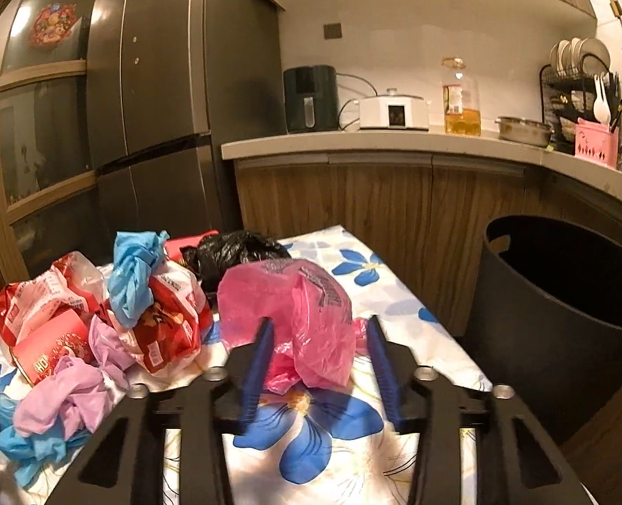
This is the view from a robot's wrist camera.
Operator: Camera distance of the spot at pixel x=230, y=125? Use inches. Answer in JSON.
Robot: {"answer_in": 32.5}
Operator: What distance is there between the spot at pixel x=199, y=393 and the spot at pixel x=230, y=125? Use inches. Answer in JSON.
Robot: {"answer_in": 36.7}
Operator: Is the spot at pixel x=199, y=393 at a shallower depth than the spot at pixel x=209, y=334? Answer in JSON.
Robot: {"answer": true}
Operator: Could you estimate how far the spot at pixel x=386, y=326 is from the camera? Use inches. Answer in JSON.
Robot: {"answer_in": 9.2}
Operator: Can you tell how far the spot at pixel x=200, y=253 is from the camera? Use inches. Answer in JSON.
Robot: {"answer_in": 10.1}
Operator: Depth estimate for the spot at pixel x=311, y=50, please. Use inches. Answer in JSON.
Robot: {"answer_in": 41.2}
